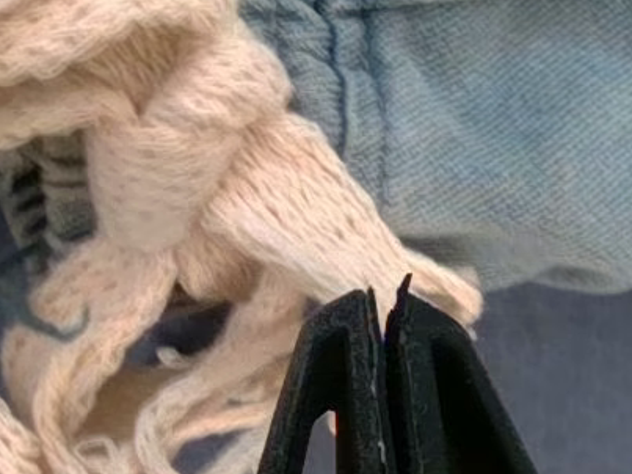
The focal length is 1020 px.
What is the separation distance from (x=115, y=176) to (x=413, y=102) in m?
0.050

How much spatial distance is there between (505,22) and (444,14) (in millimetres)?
10

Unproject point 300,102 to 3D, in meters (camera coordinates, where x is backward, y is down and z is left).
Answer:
(-0.148, -0.018, 0.002)

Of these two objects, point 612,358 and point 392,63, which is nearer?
point 392,63

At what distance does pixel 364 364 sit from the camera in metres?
0.107

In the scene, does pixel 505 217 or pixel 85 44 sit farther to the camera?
pixel 505 217

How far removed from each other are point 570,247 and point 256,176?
0.067m

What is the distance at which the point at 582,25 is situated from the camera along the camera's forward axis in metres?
0.164

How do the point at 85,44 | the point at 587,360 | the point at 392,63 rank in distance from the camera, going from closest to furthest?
the point at 85,44
the point at 392,63
the point at 587,360

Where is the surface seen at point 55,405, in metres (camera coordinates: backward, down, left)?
(-0.131, 0.022, 0.034)

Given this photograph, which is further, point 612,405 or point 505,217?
point 612,405

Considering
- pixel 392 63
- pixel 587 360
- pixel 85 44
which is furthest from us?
pixel 587 360

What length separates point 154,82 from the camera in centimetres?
12.1

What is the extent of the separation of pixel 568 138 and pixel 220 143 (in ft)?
0.211

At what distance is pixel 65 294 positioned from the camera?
13.2 centimetres

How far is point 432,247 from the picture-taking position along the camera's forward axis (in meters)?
0.164

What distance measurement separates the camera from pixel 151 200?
0.408 feet

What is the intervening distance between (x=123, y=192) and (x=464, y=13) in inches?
2.42

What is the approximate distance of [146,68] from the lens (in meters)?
0.120

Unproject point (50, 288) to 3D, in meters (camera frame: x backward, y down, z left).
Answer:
(-0.133, 0.007, 0.034)

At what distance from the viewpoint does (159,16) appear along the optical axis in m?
0.114

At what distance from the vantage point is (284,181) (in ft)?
0.420

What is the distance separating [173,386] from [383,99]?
2.04 inches
